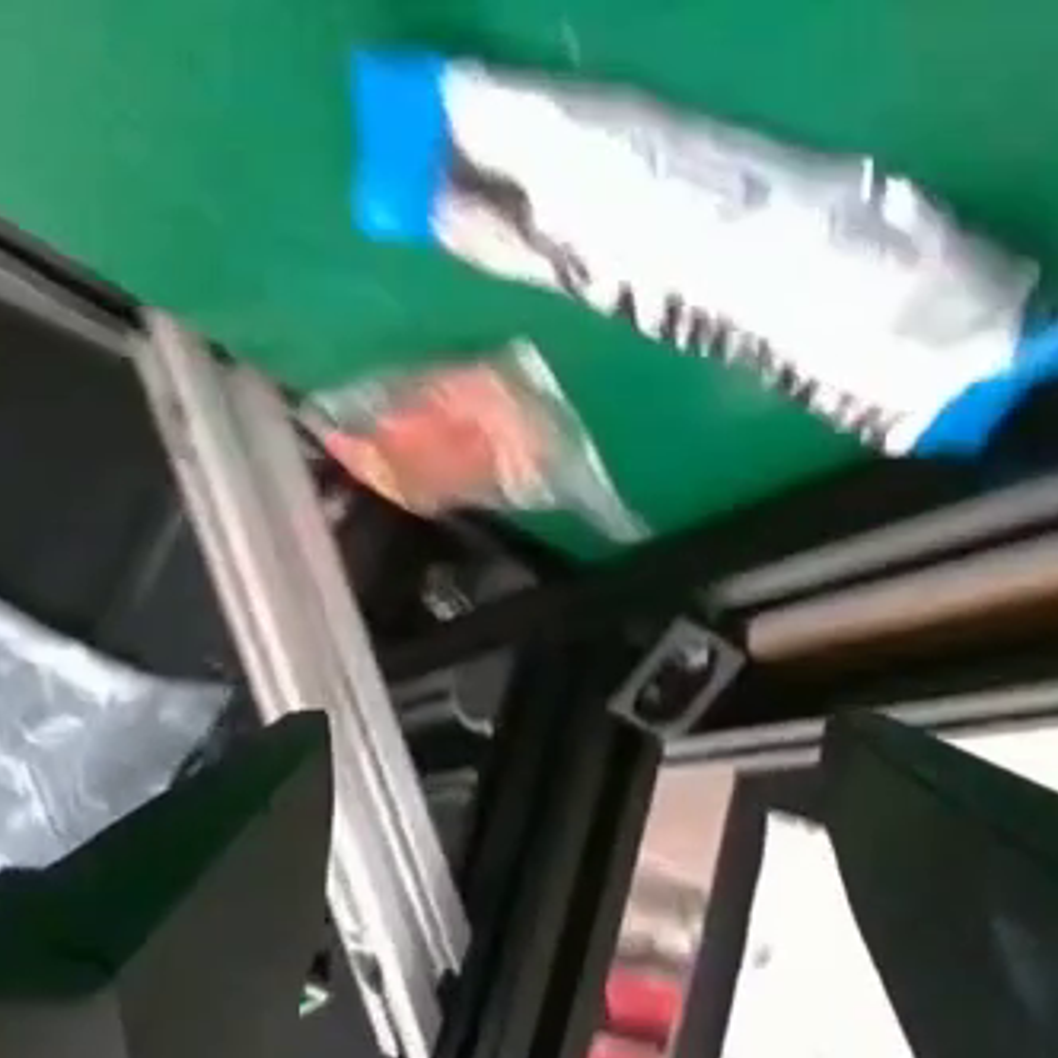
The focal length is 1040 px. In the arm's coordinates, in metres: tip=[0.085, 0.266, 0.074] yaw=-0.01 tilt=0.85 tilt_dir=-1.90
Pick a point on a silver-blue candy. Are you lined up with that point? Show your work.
Silver-blue candy: pixel (699, 237)
Going straight down, the gripper lands at: (748, 287)
Offset right in the image ≈ -0.007 m
Offset up in the image ≈ 0.005 m
Image right, in the arm's axes = (cos(yaw), sin(yaw)) = (cos(-0.01), sin(-0.01)) = (1.000, -0.010)
Image up, in the arm's axes = (-sin(yaw), cos(yaw)) = (0.010, 1.000)
Move = offset right × image right + offset up × image up = -0.007 × (1.000, -0.010) + 0.005 × (0.010, 1.000) = (-0.007, 0.005) m
Target = tip + move = (0.085, 0.266) + (-0.007, 0.005) = (0.078, 0.271) m
Distance to move = √((-0.007)² + 0.005²) = 0.009 m
Lined up (within 0.02 m)? 0.009 < 0.02, so yes
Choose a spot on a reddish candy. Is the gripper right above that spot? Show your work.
Reddish candy: pixel (463, 447)
Going straight down, the gripper lands at: (748, 287)
Offset right in the image ≈ -0.044 m
Offset up in the image ≈ -0.077 m
Image right, in the arm's axes = (cos(yaw), sin(yaw)) = (cos(-0.01), sin(-0.01)) = (1.000, -0.010)
Image up, in the arm's axes = (-sin(yaw), cos(yaw)) = (0.010, 1.000)
Move = offset right × image right + offset up × image up = -0.044 × (1.000, -0.010) + (-0.077) × (0.010, 1.000) = (-0.045, -0.077) m
Target = tip + move = (0.085, 0.266) + (-0.045, -0.077) = (0.040, 0.189) m
Distance to move = √((-0.045)² + (-0.077)²) = 0.089 m
Lined up (within 0.02 m)? 0.089 ≥ 0.02, so no
